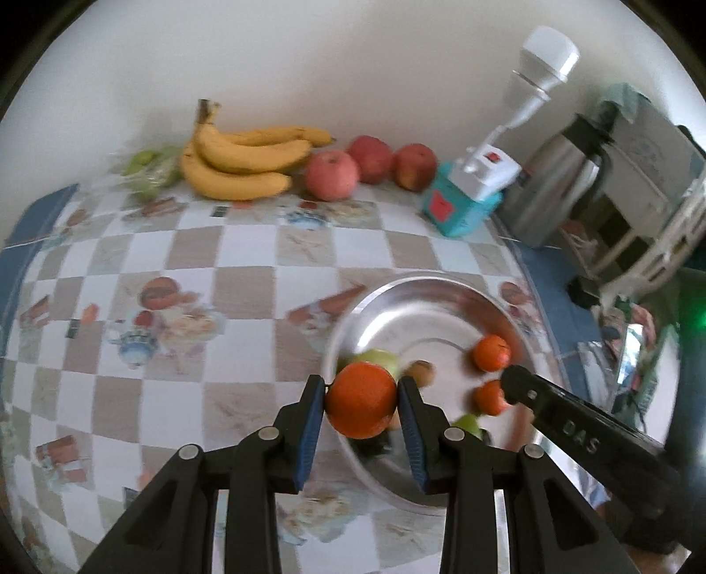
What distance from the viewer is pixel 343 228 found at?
32.5 cm

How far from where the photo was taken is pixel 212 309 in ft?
0.79

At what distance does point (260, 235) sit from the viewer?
292mm

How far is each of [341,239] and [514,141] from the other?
45.2 centimetres

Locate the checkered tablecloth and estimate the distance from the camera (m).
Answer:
[221,265], 0.263 m

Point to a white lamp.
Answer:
(530, 79)

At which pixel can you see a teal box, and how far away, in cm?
(458, 205), 32.0 cm

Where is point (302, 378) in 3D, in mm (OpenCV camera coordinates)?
(-49, 59, 230)

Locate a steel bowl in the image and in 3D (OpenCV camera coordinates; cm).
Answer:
[441,292], at (9.1, -2.0, 28.5)

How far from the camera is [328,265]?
11.53 inches

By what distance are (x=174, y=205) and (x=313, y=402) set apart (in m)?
0.36

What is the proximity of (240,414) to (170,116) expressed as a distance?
0.47 m

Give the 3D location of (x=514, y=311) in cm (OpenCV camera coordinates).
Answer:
(21.3, 0.1, 32.6)

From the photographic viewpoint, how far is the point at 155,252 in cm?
25.1

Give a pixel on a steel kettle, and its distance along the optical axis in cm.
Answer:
(560, 177), 31.8 cm

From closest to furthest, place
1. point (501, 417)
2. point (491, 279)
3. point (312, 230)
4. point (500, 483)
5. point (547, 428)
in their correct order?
1. point (500, 483)
2. point (547, 428)
3. point (501, 417)
4. point (312, 230)
5. point (491, 279)

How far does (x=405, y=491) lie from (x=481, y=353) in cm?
15.5

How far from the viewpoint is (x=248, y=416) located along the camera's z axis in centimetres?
20.2

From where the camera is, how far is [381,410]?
110 millimetres

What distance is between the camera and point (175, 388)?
19.6 centimetres

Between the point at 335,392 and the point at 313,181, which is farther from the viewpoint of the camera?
the point at 313,181

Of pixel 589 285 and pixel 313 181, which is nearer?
pixel 313 181
